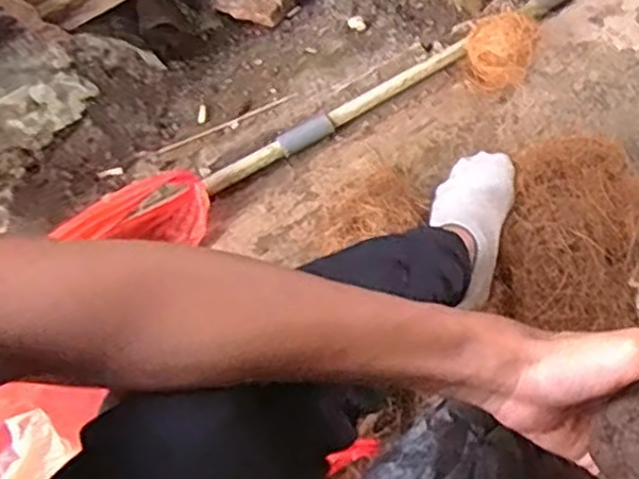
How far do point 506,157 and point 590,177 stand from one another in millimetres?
114

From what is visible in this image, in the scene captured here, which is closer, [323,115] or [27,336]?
[27,336]

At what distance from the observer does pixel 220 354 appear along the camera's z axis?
0.34 m

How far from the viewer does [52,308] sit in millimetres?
330

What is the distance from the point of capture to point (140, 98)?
102.8cm

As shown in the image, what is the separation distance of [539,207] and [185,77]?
1.883 feet

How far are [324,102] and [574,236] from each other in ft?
1.39

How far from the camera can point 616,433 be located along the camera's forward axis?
0.34 meters

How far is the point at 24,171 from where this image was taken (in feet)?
3.18

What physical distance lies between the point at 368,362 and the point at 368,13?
34.89 inches

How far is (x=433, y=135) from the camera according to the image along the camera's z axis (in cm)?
93.0

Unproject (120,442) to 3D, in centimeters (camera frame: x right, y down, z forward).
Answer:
(-8.6, 9.0, 38.6)

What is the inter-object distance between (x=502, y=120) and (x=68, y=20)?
60.8 centimetres

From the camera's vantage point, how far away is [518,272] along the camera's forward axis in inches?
28.63

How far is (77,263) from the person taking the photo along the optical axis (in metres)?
0.34

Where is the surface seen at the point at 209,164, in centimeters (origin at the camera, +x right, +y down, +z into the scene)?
(-13.5, -10.3, 97.6)

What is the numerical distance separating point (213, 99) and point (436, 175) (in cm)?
37.1

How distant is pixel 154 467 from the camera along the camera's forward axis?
397mm

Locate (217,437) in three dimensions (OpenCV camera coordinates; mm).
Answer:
(-46, 96, 405)
